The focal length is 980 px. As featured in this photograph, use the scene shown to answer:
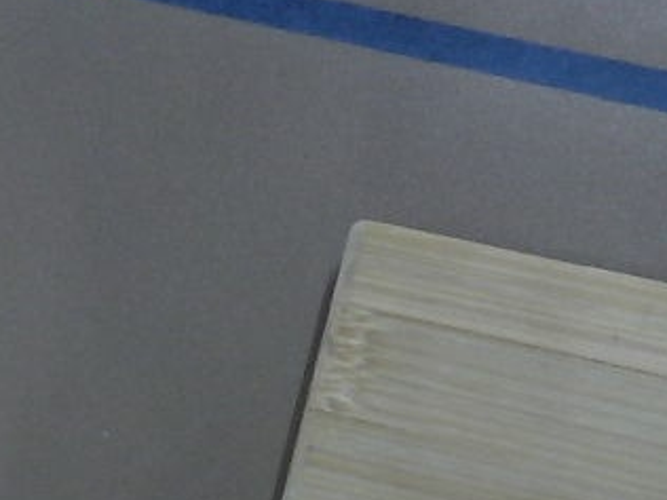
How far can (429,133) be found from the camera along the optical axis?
8.92 inches

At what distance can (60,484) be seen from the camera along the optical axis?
0.696 feet

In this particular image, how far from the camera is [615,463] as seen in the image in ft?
0.625

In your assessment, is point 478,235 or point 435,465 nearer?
point 435,465

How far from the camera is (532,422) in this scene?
0.194 m

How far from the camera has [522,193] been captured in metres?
0.221

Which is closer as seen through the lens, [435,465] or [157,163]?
[435,465]

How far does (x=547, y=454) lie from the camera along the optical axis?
19.2 centimetres

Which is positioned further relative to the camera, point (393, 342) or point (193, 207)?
point (193, 207)

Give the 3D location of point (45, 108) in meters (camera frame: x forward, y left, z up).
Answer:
(0.234, 0.066, 0.032)

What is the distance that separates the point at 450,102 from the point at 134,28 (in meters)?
0.076

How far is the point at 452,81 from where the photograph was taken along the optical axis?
9.04 inches

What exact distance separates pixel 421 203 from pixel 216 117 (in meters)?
0.052

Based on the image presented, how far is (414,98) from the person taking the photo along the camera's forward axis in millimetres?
229

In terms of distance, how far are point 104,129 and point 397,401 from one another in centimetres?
9.5

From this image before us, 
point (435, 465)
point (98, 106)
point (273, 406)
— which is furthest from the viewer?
point (98, 106)

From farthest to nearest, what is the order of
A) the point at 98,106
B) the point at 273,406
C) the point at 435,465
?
the point at 98,106, the point at 273,406, the point at 435,465

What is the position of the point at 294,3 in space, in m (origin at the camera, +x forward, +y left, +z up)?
(0.237, 0.009, 0.058)

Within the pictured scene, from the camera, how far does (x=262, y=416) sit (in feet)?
0.697

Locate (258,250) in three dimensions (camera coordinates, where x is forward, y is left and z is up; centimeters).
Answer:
(22.2, 1.7, 0.0)

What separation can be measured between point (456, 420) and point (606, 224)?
0.194 feet

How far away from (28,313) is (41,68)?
0.058 meters

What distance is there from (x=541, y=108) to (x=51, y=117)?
0.113m
